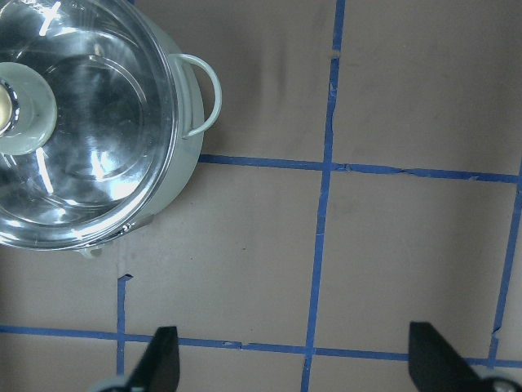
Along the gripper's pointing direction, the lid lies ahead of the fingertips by 18.6 cm.
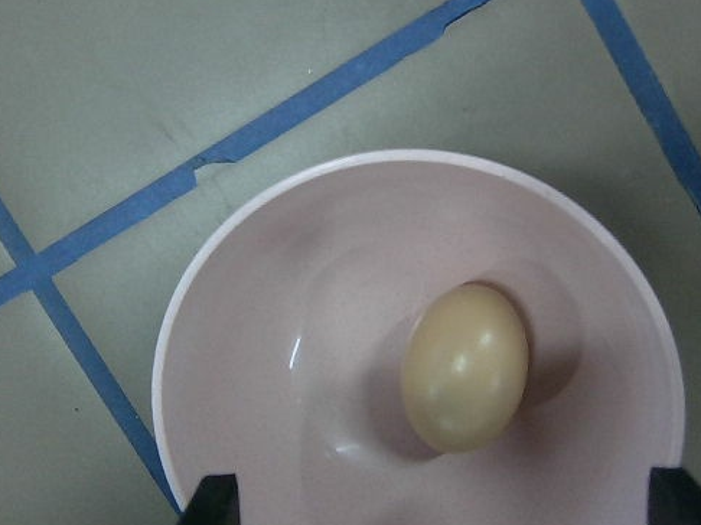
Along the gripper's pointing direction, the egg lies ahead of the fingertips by 6.0 cm.
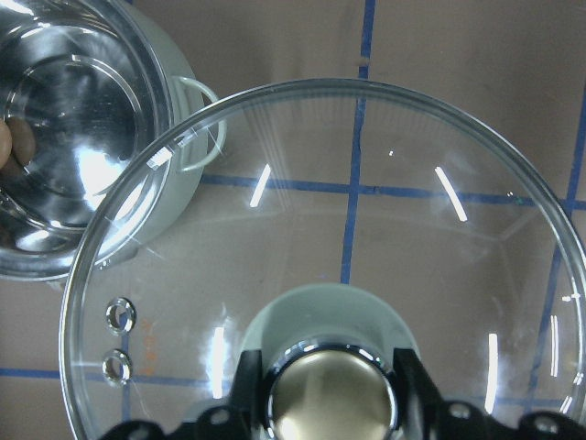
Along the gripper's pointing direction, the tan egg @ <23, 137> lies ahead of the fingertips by 25.3 cm.
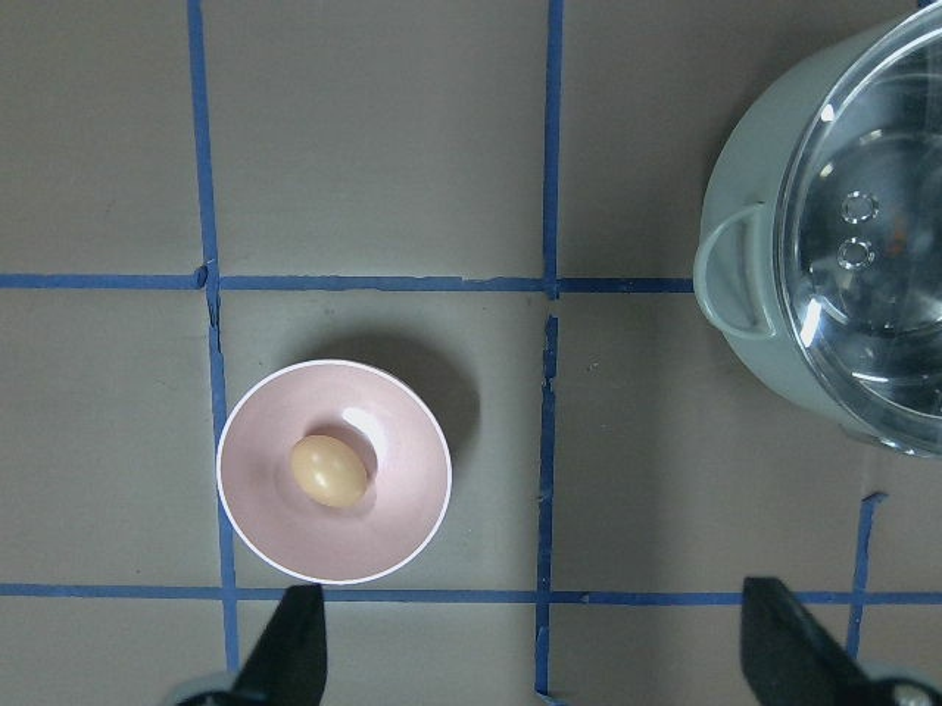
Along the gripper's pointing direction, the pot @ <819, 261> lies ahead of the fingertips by 28.2 cm.
